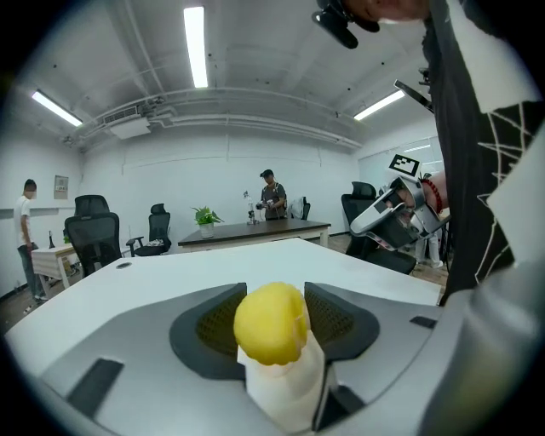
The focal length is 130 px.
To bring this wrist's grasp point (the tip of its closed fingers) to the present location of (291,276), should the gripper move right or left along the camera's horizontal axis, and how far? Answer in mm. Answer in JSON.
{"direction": "right", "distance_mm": 34}

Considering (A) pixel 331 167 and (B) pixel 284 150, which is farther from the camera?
(A) pixel 331 167

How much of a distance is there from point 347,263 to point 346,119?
13.576 ft

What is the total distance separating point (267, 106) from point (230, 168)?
1.725 m

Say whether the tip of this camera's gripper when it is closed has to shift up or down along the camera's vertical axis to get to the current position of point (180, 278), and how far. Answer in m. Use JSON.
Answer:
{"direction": "down", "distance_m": 0.110}

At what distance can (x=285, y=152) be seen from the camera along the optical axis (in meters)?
2.885

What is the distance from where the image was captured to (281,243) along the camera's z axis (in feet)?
1.910

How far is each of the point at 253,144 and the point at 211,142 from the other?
0.920 metres

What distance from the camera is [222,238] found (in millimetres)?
811

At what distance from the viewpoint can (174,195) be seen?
2.218 m

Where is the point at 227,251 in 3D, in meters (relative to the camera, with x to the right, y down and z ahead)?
(-0.194, 0.137, 0.504)

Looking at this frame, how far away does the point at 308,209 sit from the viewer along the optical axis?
2.777 metres

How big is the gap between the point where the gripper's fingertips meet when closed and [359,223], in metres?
0.183

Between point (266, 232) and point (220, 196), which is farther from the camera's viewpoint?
point (220, 196)

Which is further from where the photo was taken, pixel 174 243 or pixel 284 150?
pixel 284 150

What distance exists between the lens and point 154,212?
180.1 cm

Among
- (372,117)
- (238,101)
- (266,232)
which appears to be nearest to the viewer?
(266,232)

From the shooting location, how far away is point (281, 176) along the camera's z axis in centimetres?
287.9

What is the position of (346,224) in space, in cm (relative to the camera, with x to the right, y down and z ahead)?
(211.2, 17.7, 353.6)

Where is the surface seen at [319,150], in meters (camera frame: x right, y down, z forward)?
(1.220, -1.859, 3.165)

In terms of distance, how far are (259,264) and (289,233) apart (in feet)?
2.130

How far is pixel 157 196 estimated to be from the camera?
2.094 metres

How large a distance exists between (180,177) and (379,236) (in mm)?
3085

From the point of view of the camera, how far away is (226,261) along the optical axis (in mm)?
406

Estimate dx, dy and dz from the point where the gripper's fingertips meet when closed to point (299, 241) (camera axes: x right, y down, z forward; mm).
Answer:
(110, 58, 500)

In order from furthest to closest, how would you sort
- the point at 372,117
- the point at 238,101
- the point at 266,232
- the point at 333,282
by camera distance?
the point at 372,117, the point at 238,101, the point at 266,232, the point at 333,282

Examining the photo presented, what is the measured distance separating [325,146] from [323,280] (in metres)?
3.895
